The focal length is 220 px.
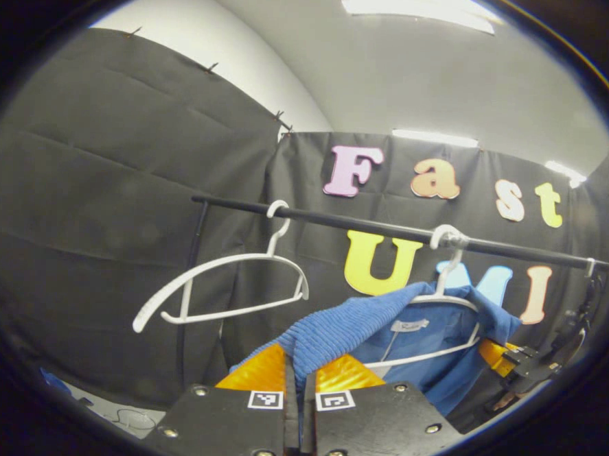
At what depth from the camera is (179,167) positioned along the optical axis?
92.0cm

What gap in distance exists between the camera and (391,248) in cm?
102.1

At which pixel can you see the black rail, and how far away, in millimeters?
[381, 229], 289 millimeters

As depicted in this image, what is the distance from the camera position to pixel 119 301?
0.646 meters

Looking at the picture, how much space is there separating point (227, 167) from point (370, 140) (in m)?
0.898

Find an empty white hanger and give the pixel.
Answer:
(223,282)

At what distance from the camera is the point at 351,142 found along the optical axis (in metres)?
1.285

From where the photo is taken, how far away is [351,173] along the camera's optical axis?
1222 millimetres

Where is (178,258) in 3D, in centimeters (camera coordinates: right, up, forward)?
(-60.7, -17.1, 92.3)

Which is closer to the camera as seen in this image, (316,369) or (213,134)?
(316,369)

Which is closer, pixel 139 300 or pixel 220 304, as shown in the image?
pixel 139 300

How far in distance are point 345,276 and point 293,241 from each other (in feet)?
1.111

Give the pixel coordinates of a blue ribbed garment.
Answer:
(354,331)

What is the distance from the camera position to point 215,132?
3.528ft

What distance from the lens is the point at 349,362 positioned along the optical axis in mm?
103

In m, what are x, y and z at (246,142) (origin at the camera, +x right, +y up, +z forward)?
(-0.372, 0.621, 1.279)

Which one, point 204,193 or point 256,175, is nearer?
point 204,193

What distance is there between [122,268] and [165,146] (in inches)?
26.40

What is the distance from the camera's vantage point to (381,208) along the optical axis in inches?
43.76

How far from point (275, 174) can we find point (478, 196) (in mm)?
1258
